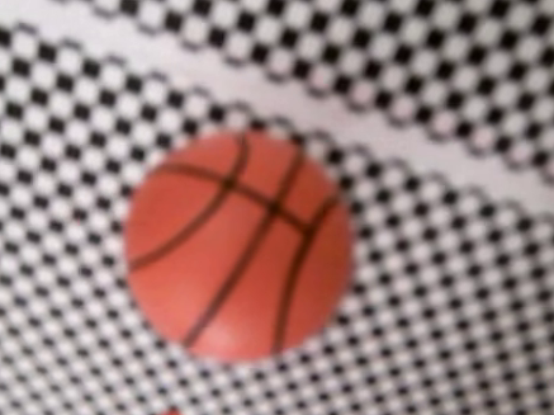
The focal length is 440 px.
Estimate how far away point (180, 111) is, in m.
0.14
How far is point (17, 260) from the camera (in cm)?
15.6
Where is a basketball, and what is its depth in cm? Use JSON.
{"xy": [237, 236], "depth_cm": 8.9}
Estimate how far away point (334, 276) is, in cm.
9.7
